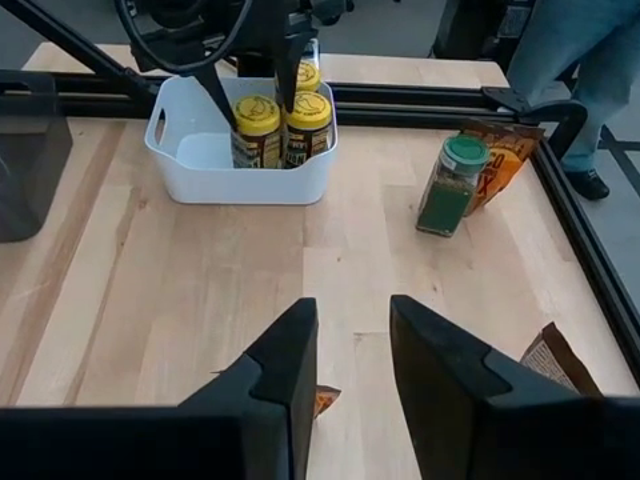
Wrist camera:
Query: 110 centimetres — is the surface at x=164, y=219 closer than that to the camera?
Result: yes
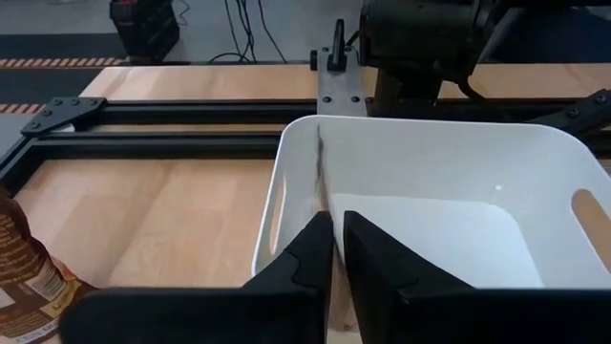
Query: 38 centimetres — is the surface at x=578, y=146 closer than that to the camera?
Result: yes
